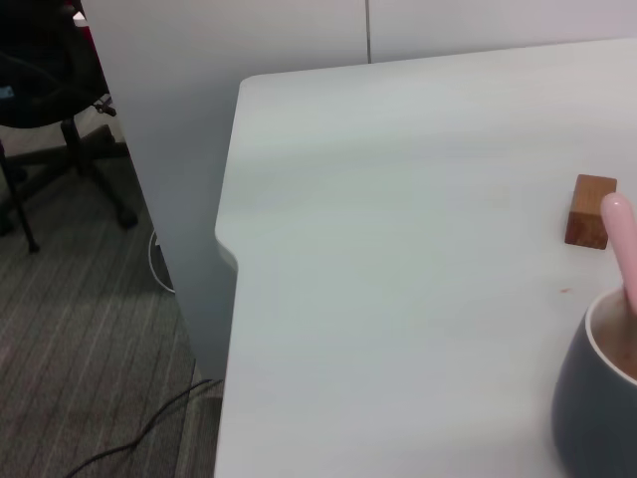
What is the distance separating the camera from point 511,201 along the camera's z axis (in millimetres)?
517

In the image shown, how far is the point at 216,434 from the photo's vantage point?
1.249 m

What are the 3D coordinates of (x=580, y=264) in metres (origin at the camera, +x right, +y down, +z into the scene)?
(0.186, 0.017, 0.443)

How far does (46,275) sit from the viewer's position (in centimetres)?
174.0

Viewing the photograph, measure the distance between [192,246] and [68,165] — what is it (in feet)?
3.912

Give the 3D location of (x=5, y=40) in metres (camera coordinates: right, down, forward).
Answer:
(-0.841, -0.527, 1.600)

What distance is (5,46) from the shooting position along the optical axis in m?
1.609

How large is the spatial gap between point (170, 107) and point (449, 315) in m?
0.636

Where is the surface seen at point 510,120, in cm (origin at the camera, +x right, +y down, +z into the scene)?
(19.6, -12.7, 64.4)

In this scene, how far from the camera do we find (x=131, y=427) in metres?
1.282

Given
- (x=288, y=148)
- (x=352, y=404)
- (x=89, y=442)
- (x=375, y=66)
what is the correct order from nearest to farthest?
(x=352, y=404), (x=288, y=148), (x=375, y=66), (x=89, y=442)

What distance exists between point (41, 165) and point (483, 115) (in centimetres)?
197.1

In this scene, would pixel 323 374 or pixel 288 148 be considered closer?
pixel 323 374

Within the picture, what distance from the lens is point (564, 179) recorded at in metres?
0.539

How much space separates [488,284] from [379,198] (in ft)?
0.470

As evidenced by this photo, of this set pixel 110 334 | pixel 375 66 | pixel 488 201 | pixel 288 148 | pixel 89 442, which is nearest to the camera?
pixel 488 201

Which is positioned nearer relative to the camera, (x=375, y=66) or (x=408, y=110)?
(x=408, y=110)

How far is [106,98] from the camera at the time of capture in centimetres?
205.3

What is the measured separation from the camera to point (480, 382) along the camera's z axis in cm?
36.1

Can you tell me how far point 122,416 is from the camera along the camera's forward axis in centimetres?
130.6

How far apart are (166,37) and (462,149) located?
466mm

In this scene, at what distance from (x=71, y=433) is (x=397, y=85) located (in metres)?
1.017

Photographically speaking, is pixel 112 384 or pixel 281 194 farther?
pixel 112 384
